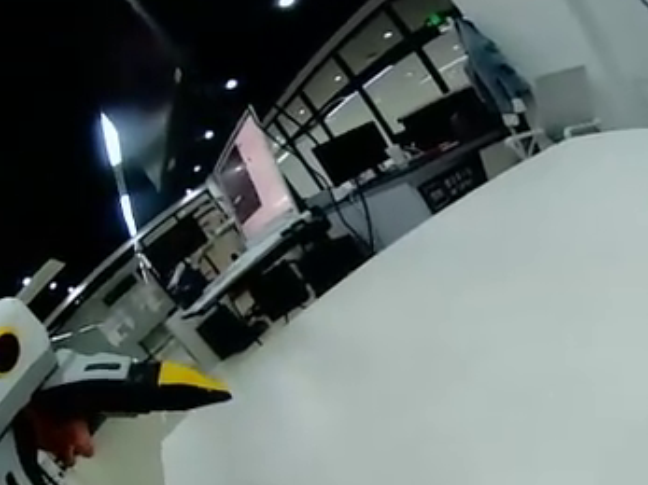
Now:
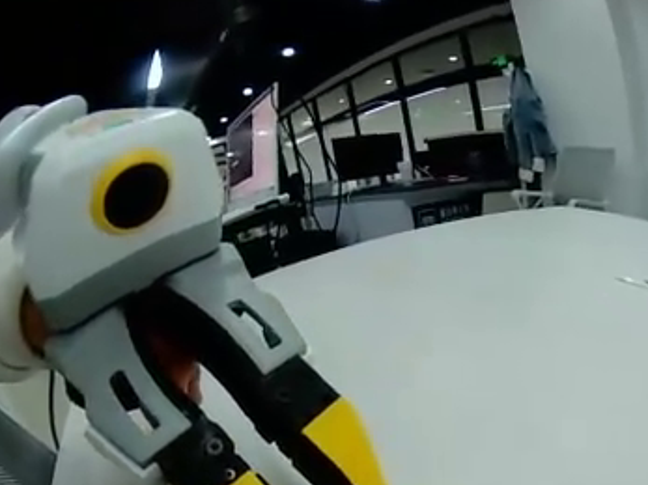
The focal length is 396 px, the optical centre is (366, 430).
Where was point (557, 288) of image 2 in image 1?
[640, 225]
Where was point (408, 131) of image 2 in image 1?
[378, 117]
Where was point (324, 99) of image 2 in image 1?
[284, 116]
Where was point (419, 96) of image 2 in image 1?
[373, 80]
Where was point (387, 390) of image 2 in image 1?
[556, 395]
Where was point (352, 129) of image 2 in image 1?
[323, 135]
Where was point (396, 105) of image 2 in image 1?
[356, 96]
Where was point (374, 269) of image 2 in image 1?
[439, 259]
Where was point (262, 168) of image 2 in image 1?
[270, 193]
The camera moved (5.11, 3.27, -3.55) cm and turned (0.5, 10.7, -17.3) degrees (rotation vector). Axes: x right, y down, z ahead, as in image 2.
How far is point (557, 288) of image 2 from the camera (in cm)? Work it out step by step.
Same point in image 1: (640, 225)
Lens distortion: too large to triangulate
Depth ≈ 34.3 cm
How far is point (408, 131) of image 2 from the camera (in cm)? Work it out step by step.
Same point in image 1: (378, 117)
Lens distortion: too large to triangulate
Depth ≈ 330.0 cm
